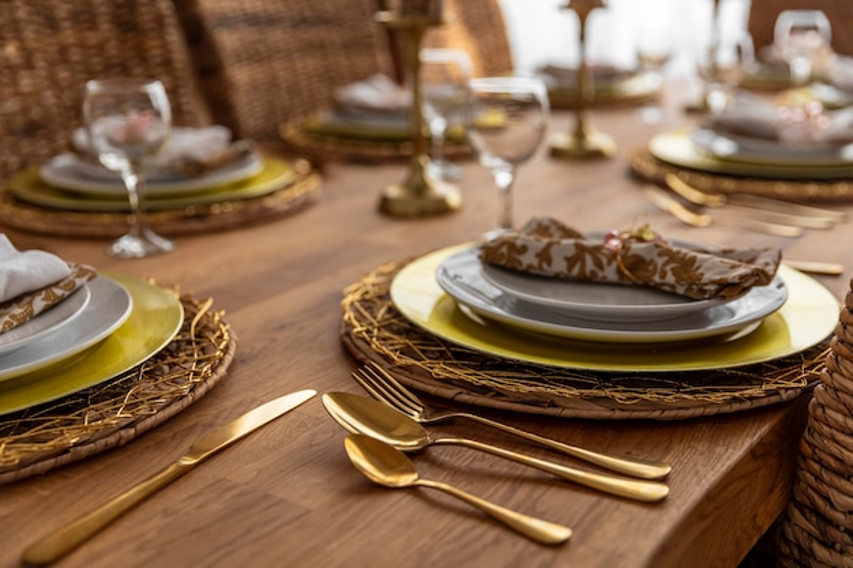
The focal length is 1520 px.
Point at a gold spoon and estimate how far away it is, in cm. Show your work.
Position in the image: (421, 439)
Edge pixels: (323, 403), (664, 496)
Apparent size = sqrt((664 - 323)^2 + (496 - 403)^2) = 353 px
Physical size ≈ 22.7 cm
Distance = focal length * physical size / apparent size = 1520 * 22.7 / 353 = 97.7 cm
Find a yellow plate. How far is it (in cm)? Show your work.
Position in the image: (592, 356)
Edge pixels: (399, 311), (820, 339)
Apparent size = sqrt((820 - 399)^2 + (339 - 311)^2) = 422 px
Physical size ≈ 30.3 cm
Distance = focal length * physical size / apparent size = 1520 * 30.3 / 422 = 109.1 cm
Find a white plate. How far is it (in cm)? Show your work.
Position in the image: (602, 331)
Edge pixels: (439, 285), (780, 307)
Apparent size = sqrt((780 - 439)^2 + (307 - 285)^2) = 342 px
Physical size ≈ 24.3 cm
Distance = focal length * physical size / apparent size = 1520 * 24.3 / 342 = 108.0 cm
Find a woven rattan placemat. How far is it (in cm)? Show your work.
Position in the image: (545, 380)
Edge pixels: (341, 335), (807, 388)
Apparent size = sqrt((807 - 341)^2 + (388 - 335)^2) = 469 px
Physical size ≈ 32.0 cm
Distance = focal length * physical size / apparent size = 1520 * 32.0 / 469 = 103.7 cm
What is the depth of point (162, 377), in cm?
103.8
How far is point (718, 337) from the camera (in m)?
1.085
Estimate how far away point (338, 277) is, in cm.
132.2
